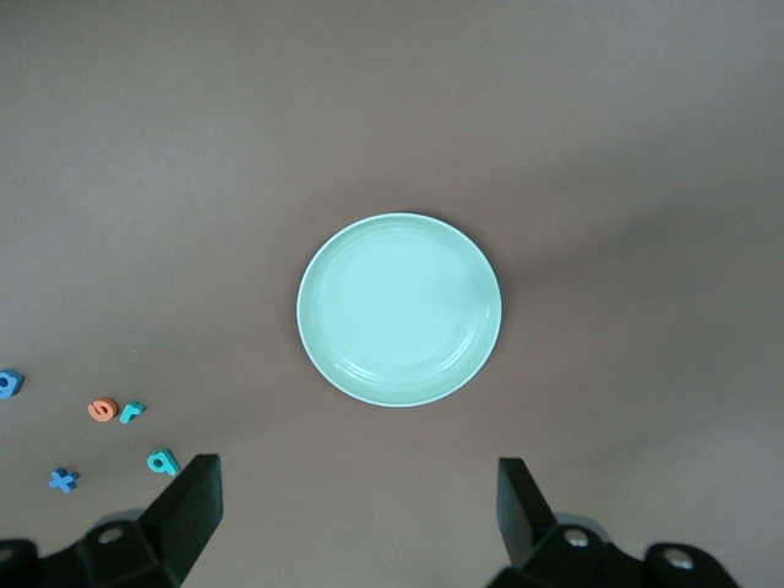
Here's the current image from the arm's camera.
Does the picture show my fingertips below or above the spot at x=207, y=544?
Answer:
above
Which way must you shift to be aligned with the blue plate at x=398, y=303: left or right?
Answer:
right
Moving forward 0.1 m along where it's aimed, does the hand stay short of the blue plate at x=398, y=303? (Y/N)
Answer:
Y
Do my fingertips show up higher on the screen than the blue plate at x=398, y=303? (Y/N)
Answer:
N
